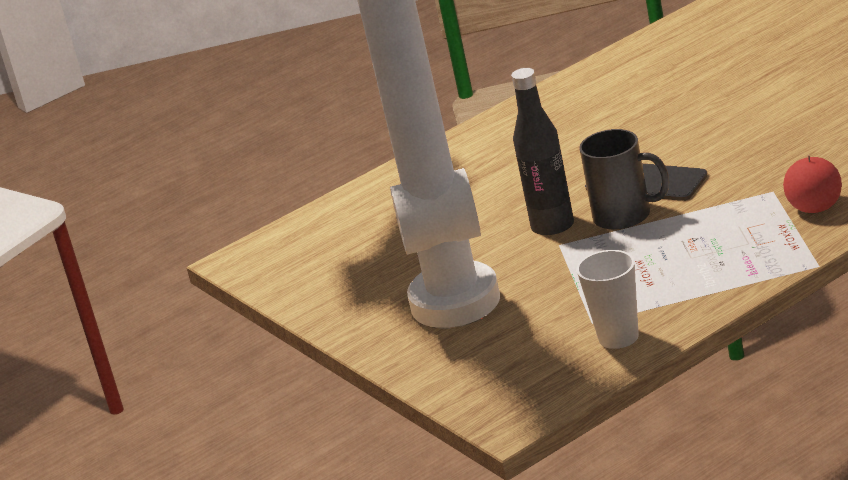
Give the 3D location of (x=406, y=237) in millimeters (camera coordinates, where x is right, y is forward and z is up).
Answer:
(-22, 2949, 3)

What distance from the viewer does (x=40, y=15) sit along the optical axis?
582.3 centimetres

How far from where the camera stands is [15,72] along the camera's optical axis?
5831 mm

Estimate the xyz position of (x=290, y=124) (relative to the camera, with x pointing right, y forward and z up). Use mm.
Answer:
(-315, 5543, 273)

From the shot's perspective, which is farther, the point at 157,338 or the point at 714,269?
the point at 157,338

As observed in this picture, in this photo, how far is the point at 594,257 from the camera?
9.494 feet

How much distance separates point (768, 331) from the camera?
439.6 centimetres

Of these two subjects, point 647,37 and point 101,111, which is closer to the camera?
point 647,37

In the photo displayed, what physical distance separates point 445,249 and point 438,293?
6.9 centimetres

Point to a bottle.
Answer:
(539, 160)

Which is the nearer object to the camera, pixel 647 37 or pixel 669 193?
pixel 669 193

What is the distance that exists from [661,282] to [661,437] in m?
1.209

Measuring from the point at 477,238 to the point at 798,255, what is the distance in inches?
17.78

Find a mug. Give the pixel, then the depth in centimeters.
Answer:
(618, 178), 310.5 centimeters

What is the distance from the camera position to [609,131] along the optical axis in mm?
3154

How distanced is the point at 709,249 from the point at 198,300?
2.046m

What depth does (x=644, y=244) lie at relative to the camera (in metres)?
3.096

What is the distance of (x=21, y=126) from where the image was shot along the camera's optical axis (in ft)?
19.125

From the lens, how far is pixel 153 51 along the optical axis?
6008 millimetres
